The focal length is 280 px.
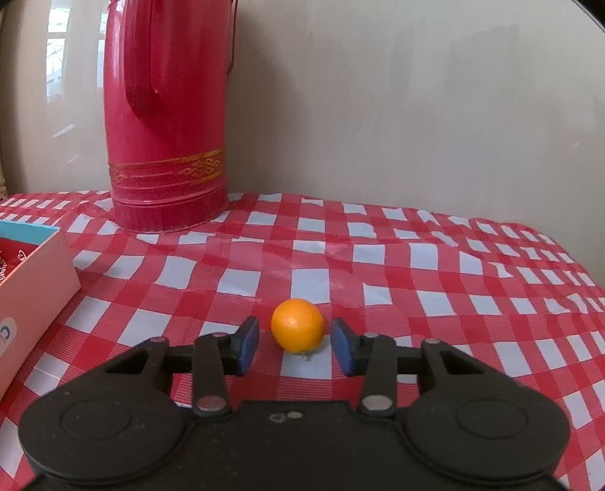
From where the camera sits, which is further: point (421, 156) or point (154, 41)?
point (421, 156)

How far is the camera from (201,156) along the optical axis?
0.262 meters

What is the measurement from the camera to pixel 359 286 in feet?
0.692

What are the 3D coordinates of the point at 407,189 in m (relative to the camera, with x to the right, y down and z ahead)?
(0.165, -0.097, 0.381)

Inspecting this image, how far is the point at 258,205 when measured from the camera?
338 mm

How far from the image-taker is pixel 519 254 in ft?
0.961

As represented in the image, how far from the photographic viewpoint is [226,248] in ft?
0.810

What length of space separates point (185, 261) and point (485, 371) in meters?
0.226

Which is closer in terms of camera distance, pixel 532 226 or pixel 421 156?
pixel 421 156

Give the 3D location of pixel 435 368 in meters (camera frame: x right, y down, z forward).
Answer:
(0.040, 0.032, 0.069)

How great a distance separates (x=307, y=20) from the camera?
26.9 cm

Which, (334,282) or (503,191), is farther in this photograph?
(503,191)

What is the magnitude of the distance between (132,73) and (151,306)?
0.188 m

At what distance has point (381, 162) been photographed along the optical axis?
36.6 centimetres

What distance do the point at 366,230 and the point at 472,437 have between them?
27.4cm

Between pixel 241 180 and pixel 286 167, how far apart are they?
0.066 meters

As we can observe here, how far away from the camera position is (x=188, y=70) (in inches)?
8.05

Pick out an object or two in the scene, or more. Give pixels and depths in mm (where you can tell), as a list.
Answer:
- checked cloth (378, 264): 244 mm
- tall red flask (166, 113): 215 mm
- pale wall (416, 113): 324 mm
- little fruit (298, 325): 152 mm
- box (34, 280)
